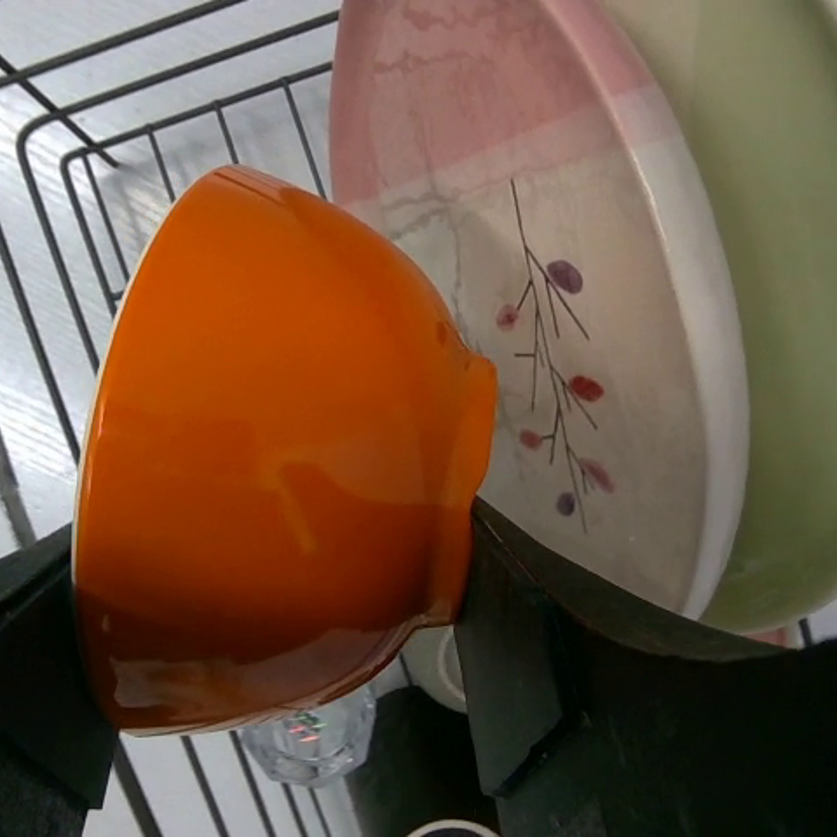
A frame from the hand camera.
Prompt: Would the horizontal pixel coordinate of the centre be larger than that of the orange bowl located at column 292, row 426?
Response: yes

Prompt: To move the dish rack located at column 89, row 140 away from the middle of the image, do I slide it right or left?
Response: left

